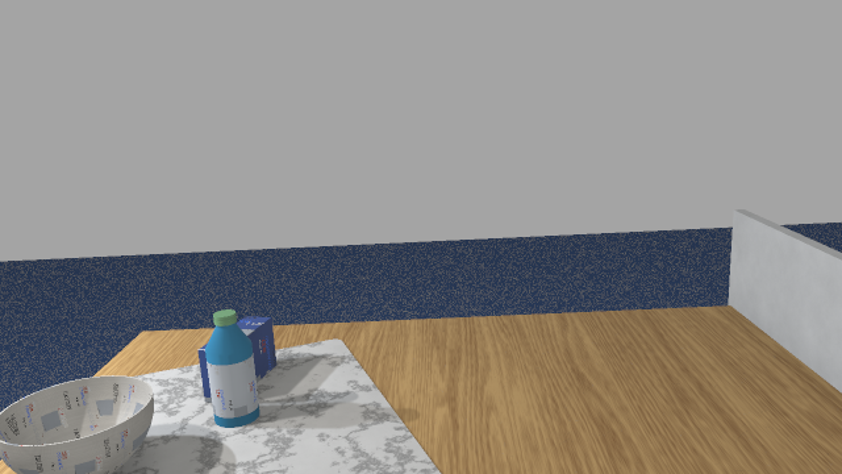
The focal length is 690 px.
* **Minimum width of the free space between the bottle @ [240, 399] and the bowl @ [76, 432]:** 8 cm
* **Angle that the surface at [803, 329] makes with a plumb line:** 0 deg
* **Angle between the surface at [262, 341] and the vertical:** 0 deg
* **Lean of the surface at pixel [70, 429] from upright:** 40 deg
